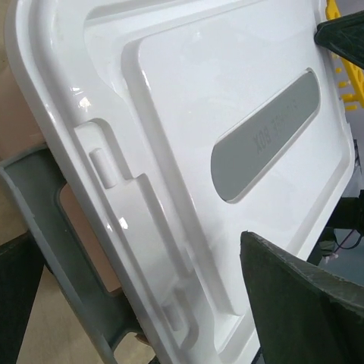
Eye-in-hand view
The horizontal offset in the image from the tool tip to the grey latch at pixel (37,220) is 4 centimeters to the left.
